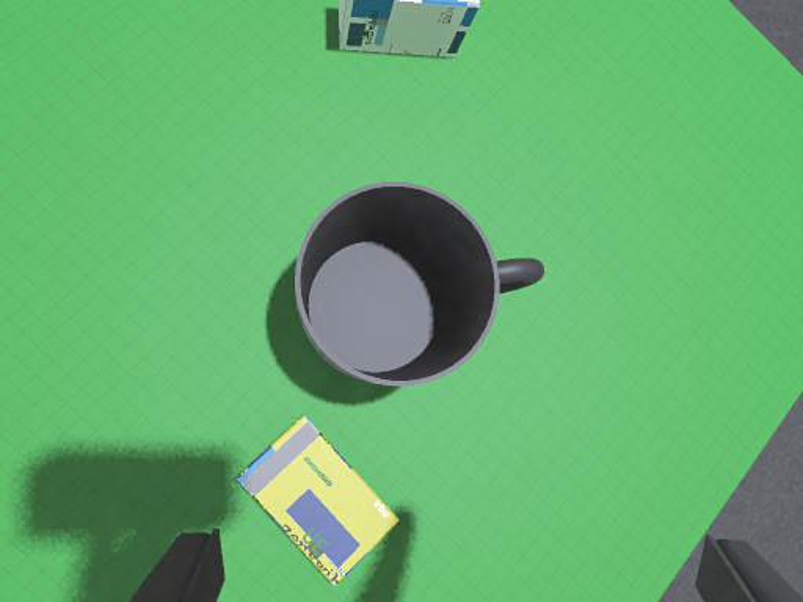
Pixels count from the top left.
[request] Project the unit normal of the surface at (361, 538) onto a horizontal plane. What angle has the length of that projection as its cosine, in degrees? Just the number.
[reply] 90
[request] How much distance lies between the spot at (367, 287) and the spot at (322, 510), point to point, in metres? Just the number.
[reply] 0.10
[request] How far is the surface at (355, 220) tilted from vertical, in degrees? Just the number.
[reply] 4
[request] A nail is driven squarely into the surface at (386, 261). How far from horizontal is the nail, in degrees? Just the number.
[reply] 90
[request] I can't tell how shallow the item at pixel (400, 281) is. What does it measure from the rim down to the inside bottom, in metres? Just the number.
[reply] 0.07
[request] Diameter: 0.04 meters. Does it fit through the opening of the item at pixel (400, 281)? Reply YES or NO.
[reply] YES
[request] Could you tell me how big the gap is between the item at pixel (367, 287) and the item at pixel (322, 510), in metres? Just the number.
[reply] 0.03
